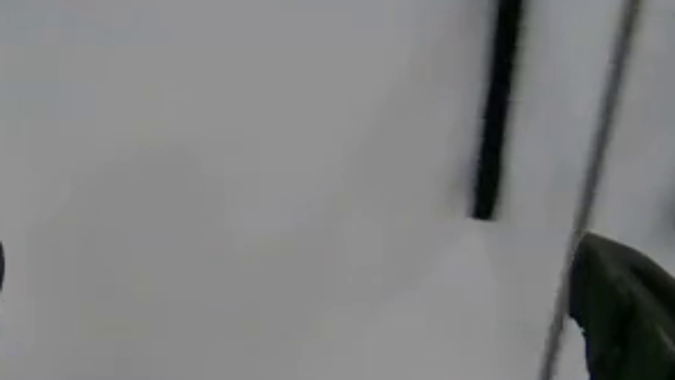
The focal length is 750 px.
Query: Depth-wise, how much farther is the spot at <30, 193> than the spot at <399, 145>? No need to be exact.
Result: about 0.07 m
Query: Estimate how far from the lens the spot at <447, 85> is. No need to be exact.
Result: about 0.32 m
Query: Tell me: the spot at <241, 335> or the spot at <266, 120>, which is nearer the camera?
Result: the spot at <266, 120>
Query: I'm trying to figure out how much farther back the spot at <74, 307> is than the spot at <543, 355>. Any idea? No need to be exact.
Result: about 0.07 m
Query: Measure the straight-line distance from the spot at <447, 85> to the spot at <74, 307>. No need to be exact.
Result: about 0.27 m
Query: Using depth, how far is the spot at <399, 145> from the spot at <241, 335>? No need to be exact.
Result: about 0.16 m
